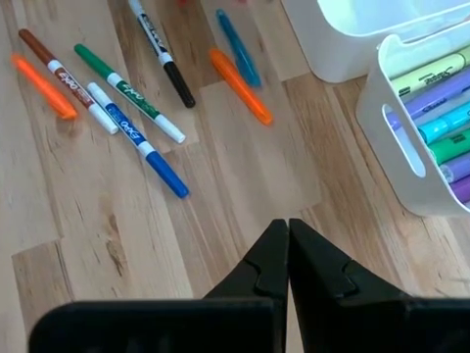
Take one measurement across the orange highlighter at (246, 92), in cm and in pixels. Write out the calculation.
Actual size ~ 9.1 cm
Edges: (211, 49), (270, 123)
Size in pixels = sqrt((270 - 211)**2 + (123 - 49)**2) = 95 px
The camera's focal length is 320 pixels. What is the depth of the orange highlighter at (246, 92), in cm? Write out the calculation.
Distance = focal length * actual size / size in pixels = 320 * 9.1 / 95 = 30.7 cm
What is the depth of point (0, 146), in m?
0.278
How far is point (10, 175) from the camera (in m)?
0.273
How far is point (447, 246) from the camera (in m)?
0.266
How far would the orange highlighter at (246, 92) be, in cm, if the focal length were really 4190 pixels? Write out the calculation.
Distance = focal length * actual size / size in pixels = 4190 * 9.1 / 95 = 401.4 cm
